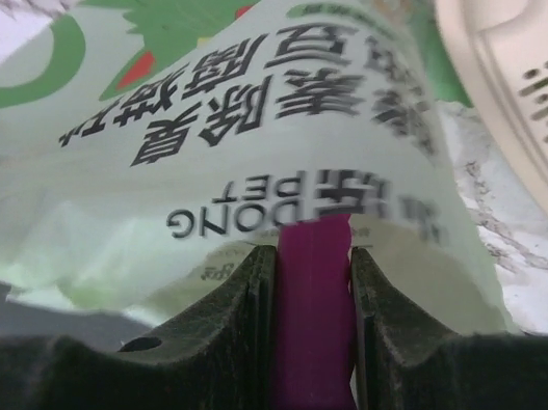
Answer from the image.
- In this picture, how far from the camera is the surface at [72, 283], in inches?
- roughly 5.6 in
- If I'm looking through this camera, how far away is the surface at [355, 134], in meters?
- roughly 0.134 m
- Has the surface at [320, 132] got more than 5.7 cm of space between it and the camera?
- yep
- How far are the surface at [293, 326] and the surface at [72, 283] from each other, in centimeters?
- roughly 7.4 cm
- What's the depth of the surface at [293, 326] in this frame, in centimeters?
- roughly 10.7 cm
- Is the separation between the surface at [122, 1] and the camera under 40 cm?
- yep
